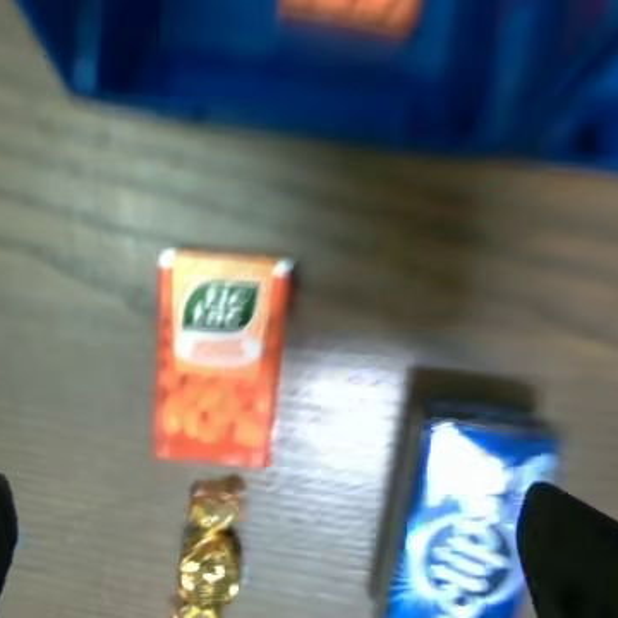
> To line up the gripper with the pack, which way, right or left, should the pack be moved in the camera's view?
Left
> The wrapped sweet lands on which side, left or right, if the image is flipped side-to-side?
Right
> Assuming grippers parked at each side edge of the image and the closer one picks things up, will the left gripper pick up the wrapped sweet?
Yes
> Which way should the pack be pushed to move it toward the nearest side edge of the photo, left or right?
Right
